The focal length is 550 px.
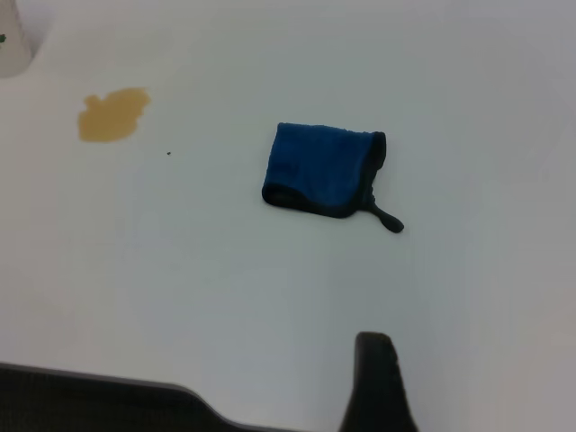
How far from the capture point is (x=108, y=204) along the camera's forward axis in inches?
21.72

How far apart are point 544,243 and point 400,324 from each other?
169 millimetres

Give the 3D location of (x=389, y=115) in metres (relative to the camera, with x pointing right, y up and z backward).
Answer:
(0.119, 0.118, -0.616)

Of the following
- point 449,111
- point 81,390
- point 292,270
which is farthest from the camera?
point 449,111

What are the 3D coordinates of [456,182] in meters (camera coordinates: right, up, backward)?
(0.179, 0.040, -0.568)

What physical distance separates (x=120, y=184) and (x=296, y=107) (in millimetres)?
212

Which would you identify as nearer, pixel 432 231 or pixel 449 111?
pixel 432 231

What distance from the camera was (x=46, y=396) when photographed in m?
0.45

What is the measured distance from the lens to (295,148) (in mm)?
574

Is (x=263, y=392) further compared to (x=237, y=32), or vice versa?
(x=237, y=32)

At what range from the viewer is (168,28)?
2.262 feet

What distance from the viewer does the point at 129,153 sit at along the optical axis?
586 millimetres

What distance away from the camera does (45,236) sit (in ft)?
1.75

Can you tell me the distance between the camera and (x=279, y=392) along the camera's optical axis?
45.4 centimetres

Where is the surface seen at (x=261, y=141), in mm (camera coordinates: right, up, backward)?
(-24, 86, -595)

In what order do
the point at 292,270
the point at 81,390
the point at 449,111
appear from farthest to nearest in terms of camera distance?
the point at 449,111
the point at 292,270
the point at 81,390

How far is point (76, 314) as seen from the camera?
1.608ft

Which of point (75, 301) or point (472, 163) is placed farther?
point (472, 163)

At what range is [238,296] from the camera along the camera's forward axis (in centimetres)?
50.0

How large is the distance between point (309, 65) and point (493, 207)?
0.27m

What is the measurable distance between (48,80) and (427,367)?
51.8 centimetres

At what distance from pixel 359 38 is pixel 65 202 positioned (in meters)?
0.40

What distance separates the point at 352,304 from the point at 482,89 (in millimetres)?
316
